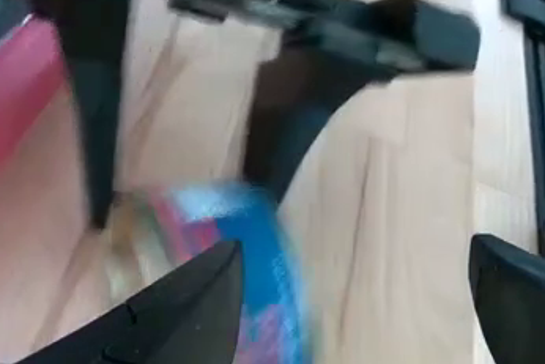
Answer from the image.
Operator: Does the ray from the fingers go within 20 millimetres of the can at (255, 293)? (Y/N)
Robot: N.
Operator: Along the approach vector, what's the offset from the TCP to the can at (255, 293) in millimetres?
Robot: 25 millimetres.
